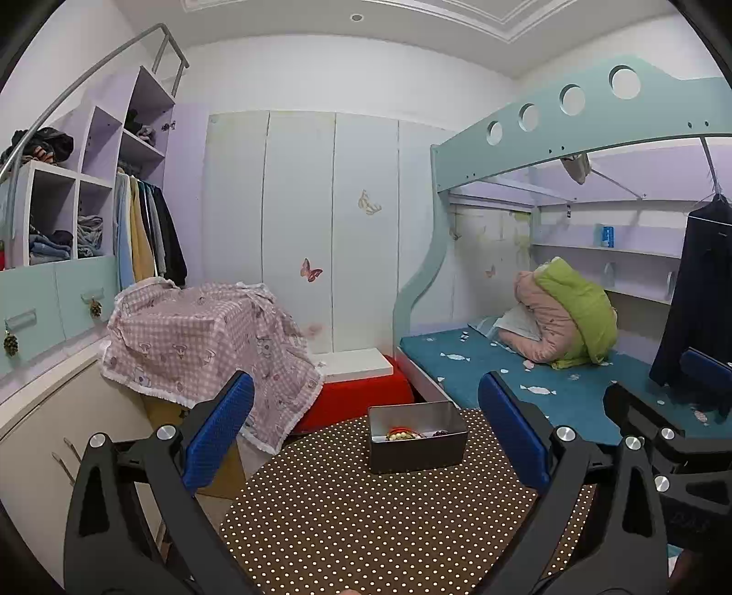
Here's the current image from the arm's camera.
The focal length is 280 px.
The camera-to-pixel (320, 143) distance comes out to 144 centimetres.
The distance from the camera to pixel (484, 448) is 39 centimetres.
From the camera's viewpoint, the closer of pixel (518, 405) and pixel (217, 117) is pixel (518, 405).
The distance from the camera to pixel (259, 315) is 114 centimetres.
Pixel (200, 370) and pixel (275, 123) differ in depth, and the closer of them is pixel (200, 370).
